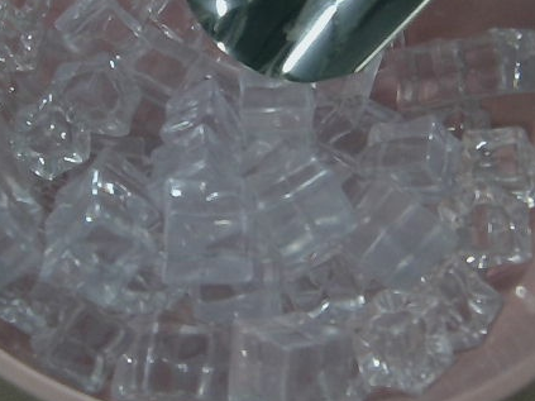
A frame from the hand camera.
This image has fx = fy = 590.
How much jaw opening does the ice located at [402, 345] require? [centimetres]
=> 2.4 centimetres
